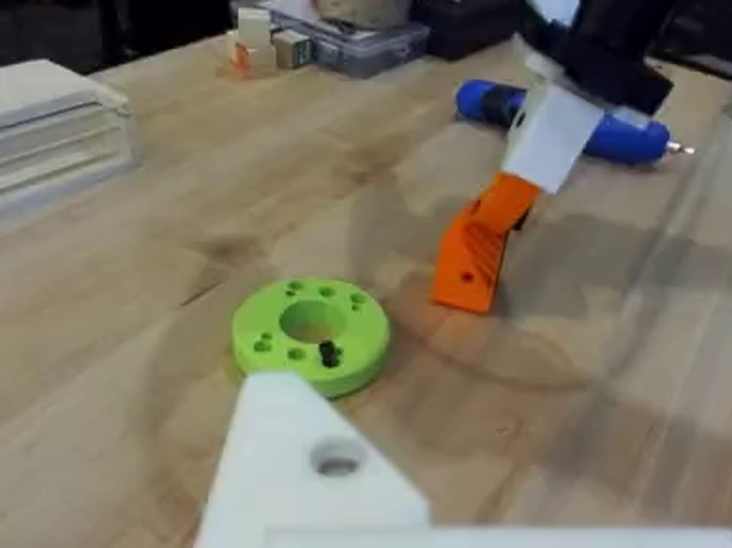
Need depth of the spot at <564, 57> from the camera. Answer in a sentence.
Seen from the camera, the spot at <564, 57> lies at a depth of 32 centimeters.

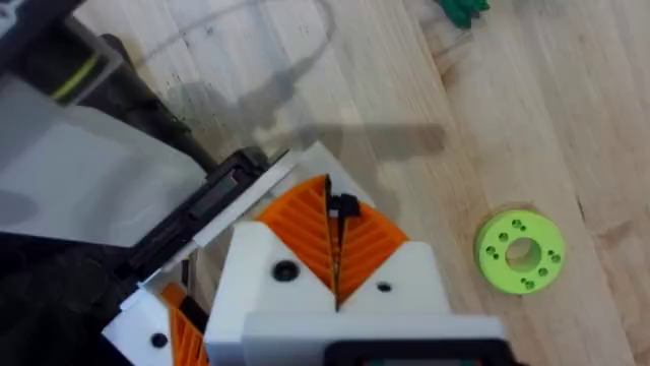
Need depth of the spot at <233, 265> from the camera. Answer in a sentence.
Seen from the camera, the spot at <233, 265> lies at a depth of 14 centimeters.

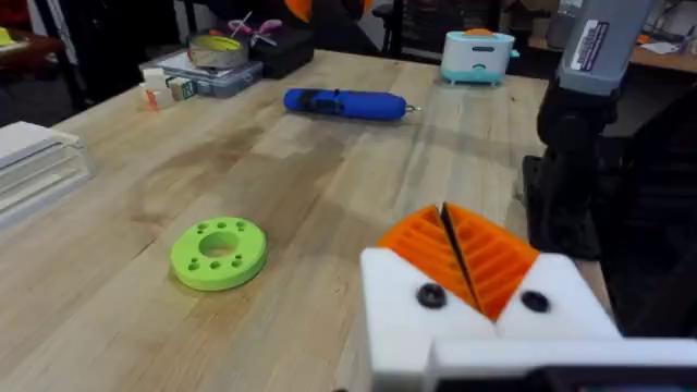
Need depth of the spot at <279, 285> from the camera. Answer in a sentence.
Seen from the camera, the spot at <279, 285> lies at a depth of 37 centimeters.

